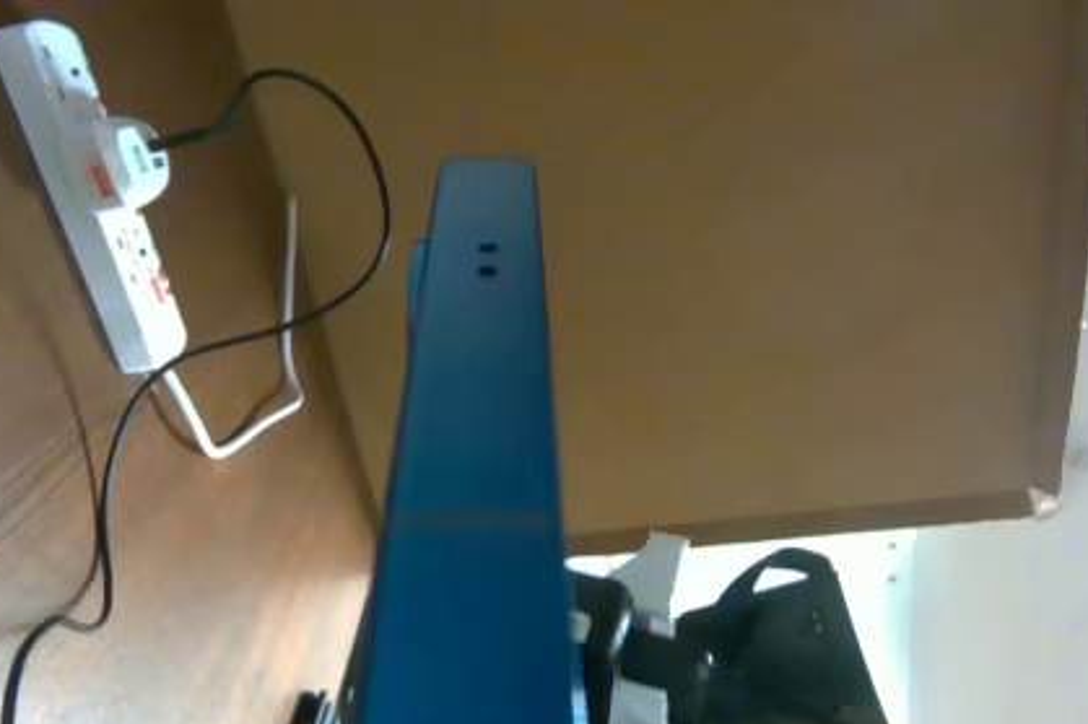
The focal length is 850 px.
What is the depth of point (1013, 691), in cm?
310.3
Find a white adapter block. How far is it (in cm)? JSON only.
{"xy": [89, 146], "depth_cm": 47.4}
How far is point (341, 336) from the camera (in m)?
0.981
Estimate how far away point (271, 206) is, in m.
0.852
